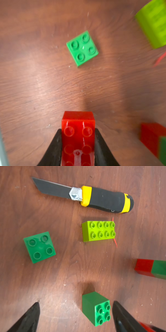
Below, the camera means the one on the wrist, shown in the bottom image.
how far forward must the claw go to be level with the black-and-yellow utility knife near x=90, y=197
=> 11.8cm forward.
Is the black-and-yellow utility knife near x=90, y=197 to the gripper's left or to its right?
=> That's right.
